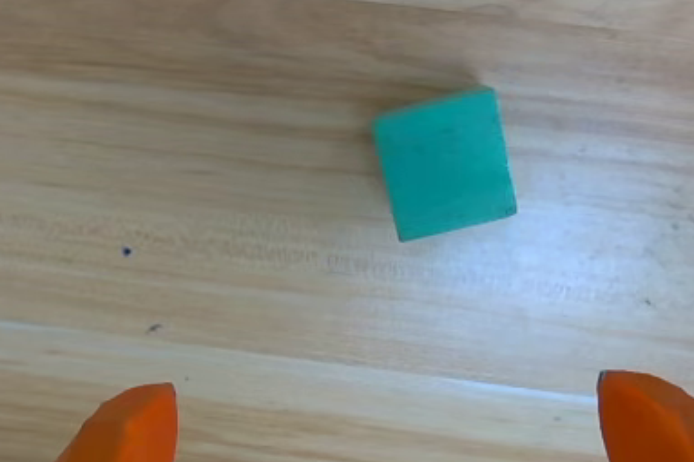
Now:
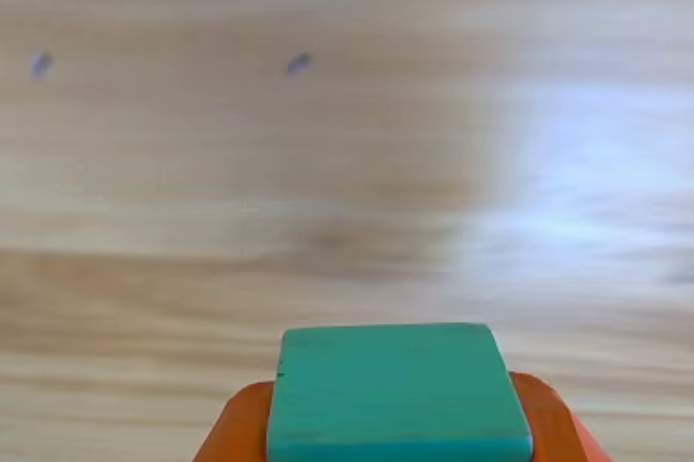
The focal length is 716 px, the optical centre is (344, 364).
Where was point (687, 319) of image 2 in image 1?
out of view
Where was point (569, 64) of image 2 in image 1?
out of view
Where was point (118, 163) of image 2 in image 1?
out of view
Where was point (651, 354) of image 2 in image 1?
out of view
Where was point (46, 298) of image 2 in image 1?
[278, 38]
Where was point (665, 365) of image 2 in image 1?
out of view
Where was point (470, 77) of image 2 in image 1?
out of view
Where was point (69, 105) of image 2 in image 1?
out of view
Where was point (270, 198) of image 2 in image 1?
out of view
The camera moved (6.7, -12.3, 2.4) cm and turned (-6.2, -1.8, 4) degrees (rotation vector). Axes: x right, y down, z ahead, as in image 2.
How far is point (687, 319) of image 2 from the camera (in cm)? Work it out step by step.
Same point in image 1: out of view, so can't triangulate
Depth ≈ 20.5 cm
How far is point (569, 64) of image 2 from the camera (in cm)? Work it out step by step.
Same point in image 1: out of view, so can't triangulate
Depth ≈ 17.4 cm
